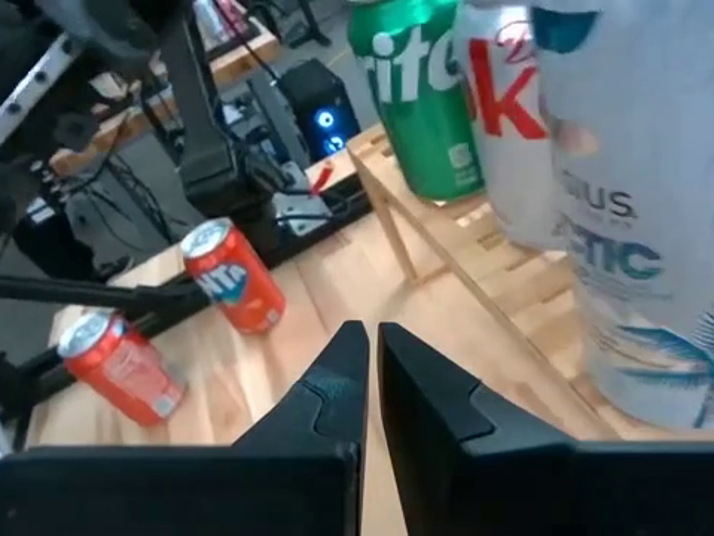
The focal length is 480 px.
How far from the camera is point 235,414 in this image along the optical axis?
460 millimetres

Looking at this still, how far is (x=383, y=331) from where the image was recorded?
0.323 feet

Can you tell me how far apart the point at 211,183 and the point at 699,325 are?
460mm

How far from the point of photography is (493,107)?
0.593 ft

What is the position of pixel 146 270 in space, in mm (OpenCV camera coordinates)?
(-321, 3, 720)

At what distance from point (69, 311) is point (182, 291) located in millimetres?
269

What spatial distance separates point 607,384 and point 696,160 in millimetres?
97

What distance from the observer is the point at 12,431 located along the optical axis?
21.89 inches

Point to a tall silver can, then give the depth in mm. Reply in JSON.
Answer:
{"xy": [695, 224], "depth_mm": 116}

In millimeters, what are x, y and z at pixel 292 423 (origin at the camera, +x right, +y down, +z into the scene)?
(-8, 20, 62)

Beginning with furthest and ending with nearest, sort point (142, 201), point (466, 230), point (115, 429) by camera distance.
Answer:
point (142, 201) > point (115, 429) > point (466, 230)

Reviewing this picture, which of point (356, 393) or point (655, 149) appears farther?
point (655, 149)

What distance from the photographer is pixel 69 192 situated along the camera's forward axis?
58.31 inches

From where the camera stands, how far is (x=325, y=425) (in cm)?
6.3

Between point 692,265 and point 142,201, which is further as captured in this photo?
point 142,201

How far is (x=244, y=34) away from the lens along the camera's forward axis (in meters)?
1.472

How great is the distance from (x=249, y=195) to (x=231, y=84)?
1019 mm

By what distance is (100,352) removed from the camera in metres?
0.416
